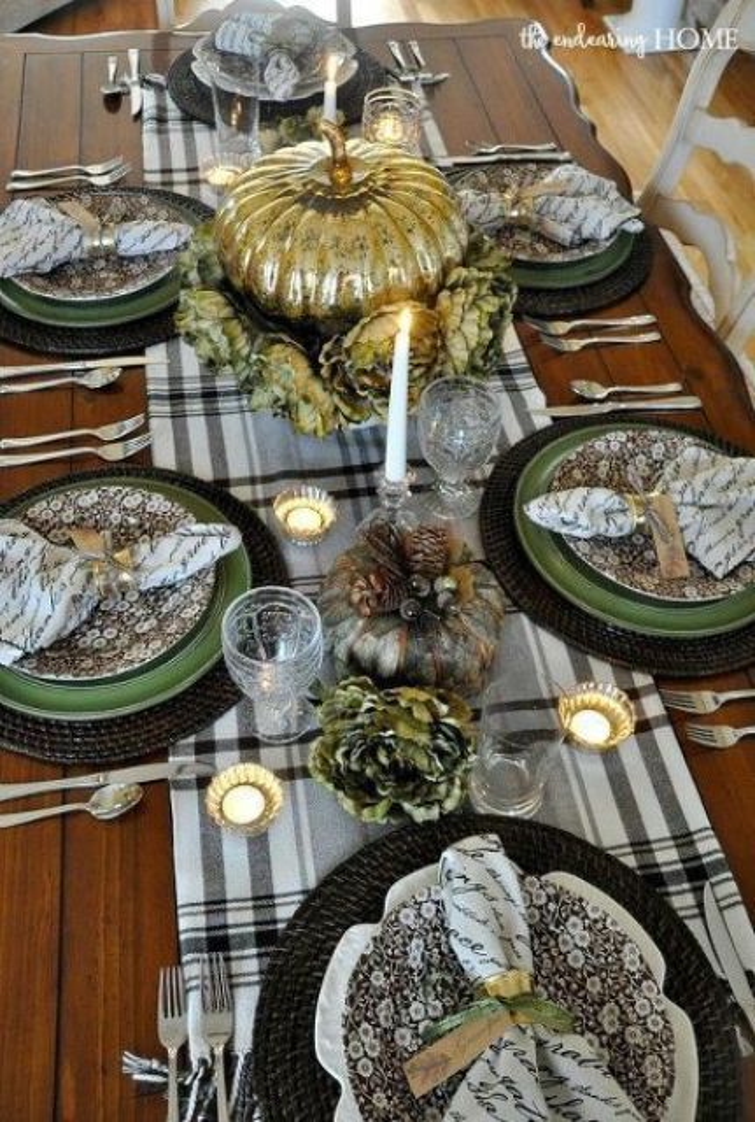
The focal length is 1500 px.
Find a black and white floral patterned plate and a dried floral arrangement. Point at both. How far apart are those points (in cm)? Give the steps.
Black and white floral patterned plate: at (435, 986), depth ≈ 123.9 cm
Dried floral arrangement: at (393, 751), depth ≈ 127.8 cm
Offset in the image plane ≈ 19.2 cm
Depth offset = 127.8 - 123.9 = 3.9 cm
Total distance = √(offset in the image plane² + depth offset²) = √(19.2² + 3.9²) = 19.6 cm
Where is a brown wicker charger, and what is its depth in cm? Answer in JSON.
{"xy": [275, 111], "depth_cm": 211.0}
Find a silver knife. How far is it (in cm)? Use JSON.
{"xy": [617, 407], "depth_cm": 171.9}
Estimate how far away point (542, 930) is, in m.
1.272
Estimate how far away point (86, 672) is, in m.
1.406
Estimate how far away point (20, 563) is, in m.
1.443
